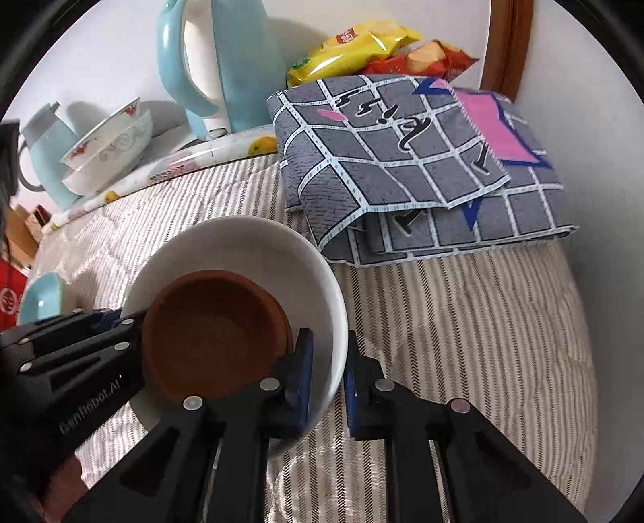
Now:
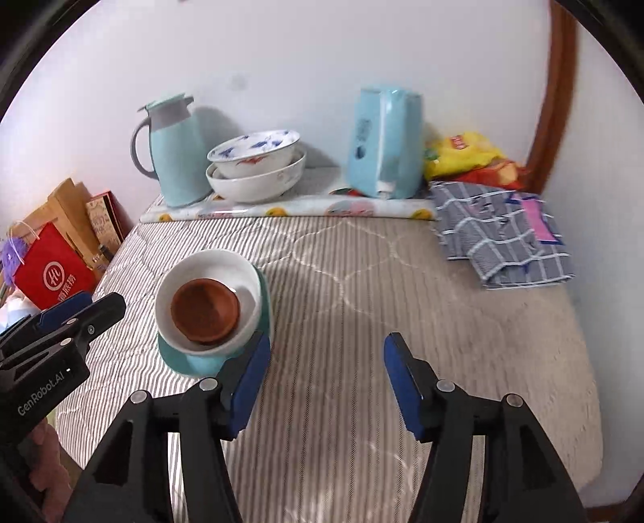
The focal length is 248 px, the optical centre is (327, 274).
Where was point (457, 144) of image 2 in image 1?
[344, 38]
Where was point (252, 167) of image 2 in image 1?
[82, 157]
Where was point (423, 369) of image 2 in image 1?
on the gripper
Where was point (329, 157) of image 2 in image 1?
hidden
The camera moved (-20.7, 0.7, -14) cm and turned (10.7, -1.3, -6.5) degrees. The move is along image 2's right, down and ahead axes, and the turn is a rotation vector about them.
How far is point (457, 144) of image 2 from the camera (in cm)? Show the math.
Match in image 1: (344, 38)
Lens distortion: too large to triangulate
Depth by eye ~ 40.8 cm
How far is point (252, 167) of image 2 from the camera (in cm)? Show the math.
Match in image 1: (82, 157)
Lens distortion: too large to triangulate
Depth by eye ~ 36.5 cm
